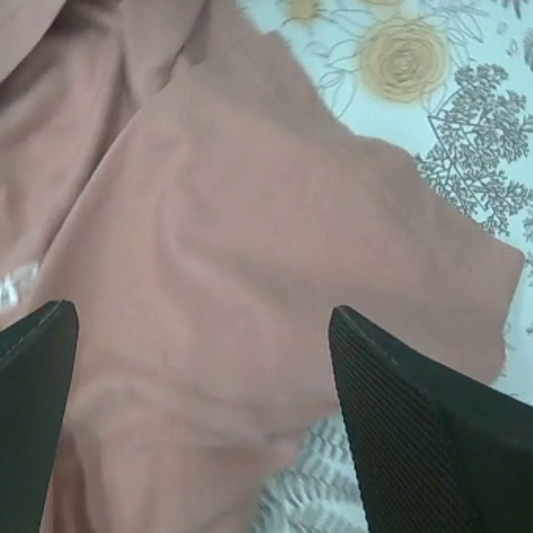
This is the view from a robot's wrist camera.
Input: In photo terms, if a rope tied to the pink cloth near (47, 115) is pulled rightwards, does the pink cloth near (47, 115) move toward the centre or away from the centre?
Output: Toward the centre.
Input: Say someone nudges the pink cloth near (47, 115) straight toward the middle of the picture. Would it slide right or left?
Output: Right.
